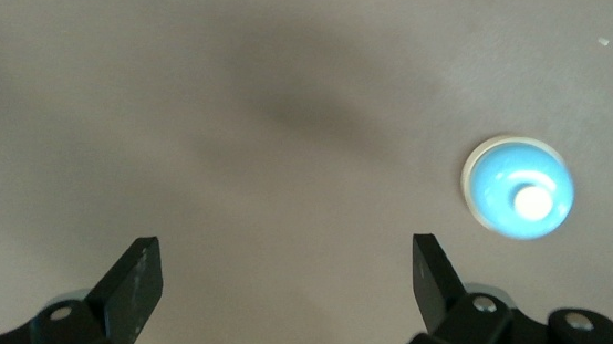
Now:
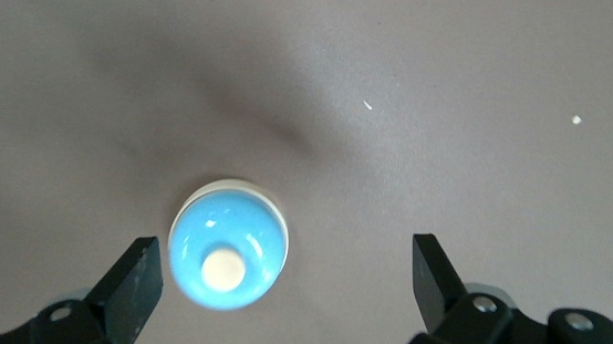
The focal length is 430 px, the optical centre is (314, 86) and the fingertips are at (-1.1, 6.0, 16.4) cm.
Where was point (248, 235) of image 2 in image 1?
[539, 172]
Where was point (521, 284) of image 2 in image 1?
out of view
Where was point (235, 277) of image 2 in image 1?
[543, 205]
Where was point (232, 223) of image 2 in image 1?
[522, 166]
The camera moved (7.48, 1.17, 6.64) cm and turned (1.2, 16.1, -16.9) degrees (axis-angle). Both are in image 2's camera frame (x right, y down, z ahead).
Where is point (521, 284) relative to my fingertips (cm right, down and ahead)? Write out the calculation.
In image 1: out of view, so can't triangulate
Depth by eye: about 25.2 cm
Right of the camera: about 12.3 cm
Down from the camera: about 11.8 cm
Offset = (right, down, depth) - fingertips = (12.3, 11.8, 25.2) - (-1.1, 6.0, 16.4) = (13.4, 5.8, 8.8) cm
If I closed now, would that point be between the fingertips? no
